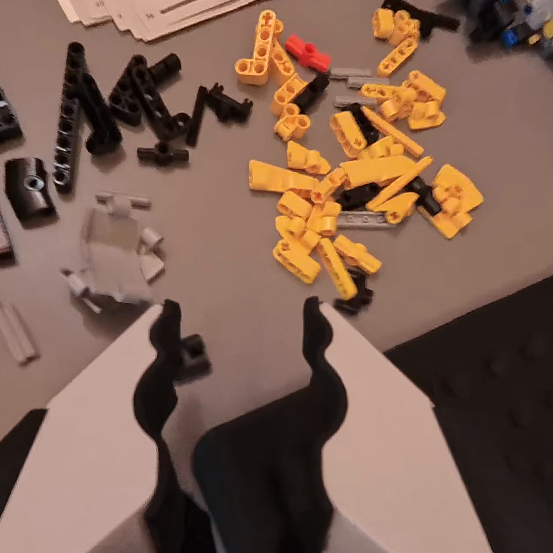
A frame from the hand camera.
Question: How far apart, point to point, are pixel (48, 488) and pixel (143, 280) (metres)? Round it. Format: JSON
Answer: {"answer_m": 0.12}

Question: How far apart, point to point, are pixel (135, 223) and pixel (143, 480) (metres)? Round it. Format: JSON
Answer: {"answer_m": 0.14}

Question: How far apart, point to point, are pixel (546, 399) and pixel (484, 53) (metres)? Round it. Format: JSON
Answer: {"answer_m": 0.21}

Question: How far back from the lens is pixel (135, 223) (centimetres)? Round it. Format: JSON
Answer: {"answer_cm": 19}

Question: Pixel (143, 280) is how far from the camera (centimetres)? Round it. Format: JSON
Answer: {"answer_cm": 18}

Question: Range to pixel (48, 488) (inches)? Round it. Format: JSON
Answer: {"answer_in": 3}

